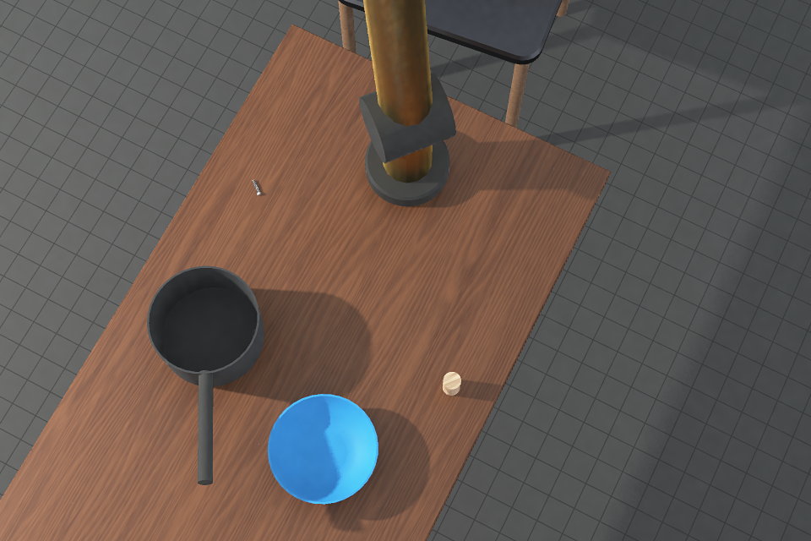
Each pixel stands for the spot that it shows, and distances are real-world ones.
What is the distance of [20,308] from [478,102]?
1.14 metres

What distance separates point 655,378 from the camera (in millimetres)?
2697

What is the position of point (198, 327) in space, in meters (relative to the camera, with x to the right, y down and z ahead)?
(-0.329, 0.090, 1.975)

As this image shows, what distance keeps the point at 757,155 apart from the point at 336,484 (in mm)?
1457

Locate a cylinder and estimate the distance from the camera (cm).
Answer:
(451, 383), 190.6 cm

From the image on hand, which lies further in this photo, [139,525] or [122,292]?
[122,292]

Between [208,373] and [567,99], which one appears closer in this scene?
[208,373]

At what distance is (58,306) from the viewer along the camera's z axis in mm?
2751

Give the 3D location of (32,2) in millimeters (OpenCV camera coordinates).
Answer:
(-895, -644, 2992)

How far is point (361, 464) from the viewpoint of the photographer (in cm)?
189.5

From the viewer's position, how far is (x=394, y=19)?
1606 mm

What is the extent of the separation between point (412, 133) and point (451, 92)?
1.10 m

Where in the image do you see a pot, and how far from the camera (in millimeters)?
(206,339), 1968 millimeters

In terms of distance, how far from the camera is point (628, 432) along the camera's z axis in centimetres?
266.0

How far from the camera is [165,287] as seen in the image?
6.264 feet

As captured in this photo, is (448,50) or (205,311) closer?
(205,311)

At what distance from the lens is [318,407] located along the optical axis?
1.92 metres

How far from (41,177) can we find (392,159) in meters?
1.27

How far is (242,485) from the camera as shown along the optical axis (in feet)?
6.23
